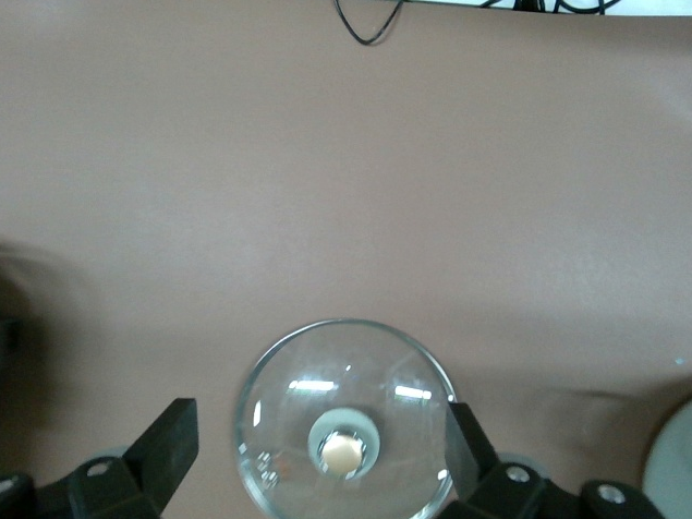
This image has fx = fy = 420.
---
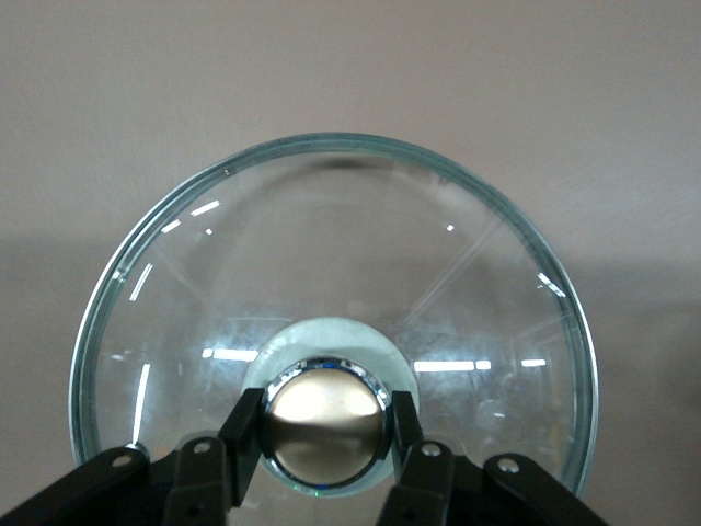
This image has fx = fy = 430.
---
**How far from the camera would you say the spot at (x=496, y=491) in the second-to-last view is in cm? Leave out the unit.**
10

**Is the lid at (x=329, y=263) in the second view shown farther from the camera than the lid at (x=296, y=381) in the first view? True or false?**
False.

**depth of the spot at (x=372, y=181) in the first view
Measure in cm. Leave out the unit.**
46

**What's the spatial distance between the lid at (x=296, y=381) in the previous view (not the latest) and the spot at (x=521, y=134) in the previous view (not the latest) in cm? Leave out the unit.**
36

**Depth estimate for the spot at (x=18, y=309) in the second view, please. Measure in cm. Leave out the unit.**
27

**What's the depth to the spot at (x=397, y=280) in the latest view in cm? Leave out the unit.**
24

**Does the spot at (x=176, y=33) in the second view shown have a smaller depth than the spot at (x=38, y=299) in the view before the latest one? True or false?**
True.

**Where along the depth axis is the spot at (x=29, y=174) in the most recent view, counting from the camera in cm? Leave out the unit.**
26

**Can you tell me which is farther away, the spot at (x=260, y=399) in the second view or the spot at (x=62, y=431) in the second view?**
spot at (x=62, y=431) in the second view

